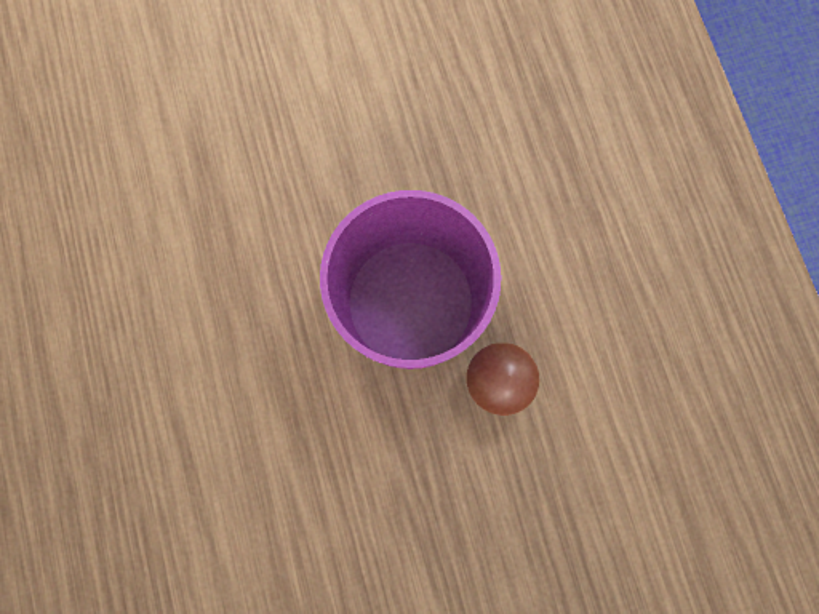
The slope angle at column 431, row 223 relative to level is 88 deg.
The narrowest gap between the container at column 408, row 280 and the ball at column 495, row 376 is 1 cm.
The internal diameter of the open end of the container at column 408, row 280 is 8 cm.
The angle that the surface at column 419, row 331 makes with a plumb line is 90 deg.
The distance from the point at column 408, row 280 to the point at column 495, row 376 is 9 cm.
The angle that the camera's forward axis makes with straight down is 9 deg.
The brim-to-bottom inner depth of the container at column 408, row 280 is 8 cm.
